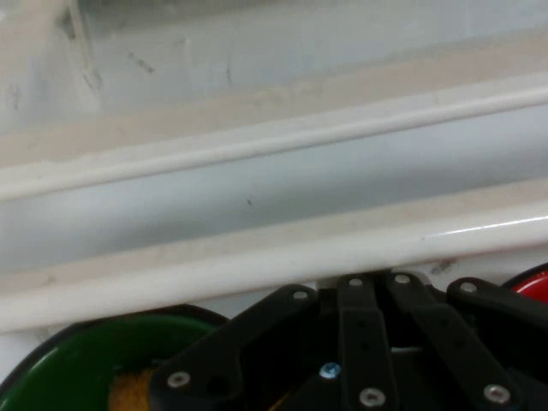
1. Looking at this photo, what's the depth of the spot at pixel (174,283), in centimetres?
Around 15 centimetres.
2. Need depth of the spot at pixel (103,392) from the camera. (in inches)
I'd say 9 inches.
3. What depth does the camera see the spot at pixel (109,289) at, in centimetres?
That's 15 centimetres.
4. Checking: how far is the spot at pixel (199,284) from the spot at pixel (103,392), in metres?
Roughly 0.10 metres.
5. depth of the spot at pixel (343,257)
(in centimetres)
16 centimetres from the camera.
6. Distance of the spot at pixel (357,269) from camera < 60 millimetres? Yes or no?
no
